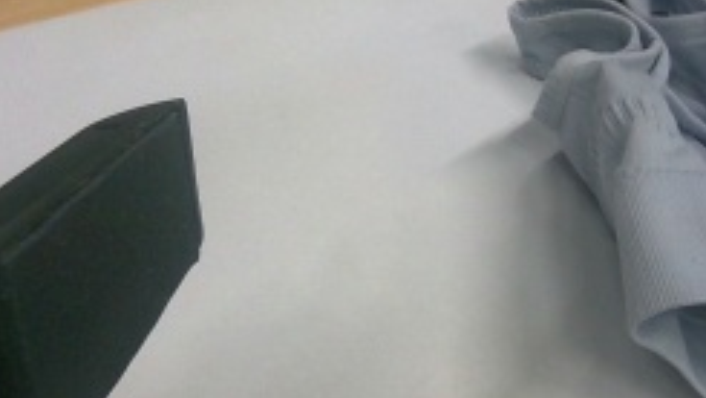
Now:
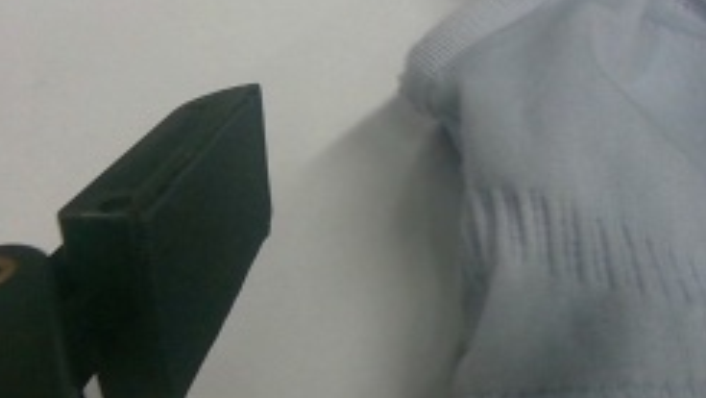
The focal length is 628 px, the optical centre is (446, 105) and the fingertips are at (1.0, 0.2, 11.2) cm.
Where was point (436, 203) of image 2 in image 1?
[552, 202]
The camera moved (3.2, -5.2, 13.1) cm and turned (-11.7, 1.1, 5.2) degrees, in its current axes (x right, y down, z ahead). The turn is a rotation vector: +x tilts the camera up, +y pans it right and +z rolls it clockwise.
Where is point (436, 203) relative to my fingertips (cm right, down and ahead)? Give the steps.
In image 1: (552, 202)
Lens distortion: small
Without the rotation = (552, 202) rotated by (11.7, -1.1, -5.2) degrees = (541, 64)
Disparity in y = 64 - 203 = -139 px
Pixels from centre = 64 - 105 = -41 px
Depth = (focal length × move down - pixels from centre × move ahead) / disparity = (628 × (-5.2) - (-41) × 13.1) / (-139) = (-3265.6 - (-537.1)) / (-139) = -2728.5 / (-139) = 19.6 cm
Right of the camera = (x - centre x) × depth / focal length = (436 - 446) × 19.6 / 628 = -0.3 cm
Down from the camera = (y - centre y) × depth / focal length = (203 - 105) × 19.6 / 628 = 3.1 cm
Offset = (right, down, depth) - fingertips = (-0.3, 3.1, 19.6) - (1.0, 0.2, 11.2) = (-1.3, 2.9, 8.4) cm
Between the fingers? no
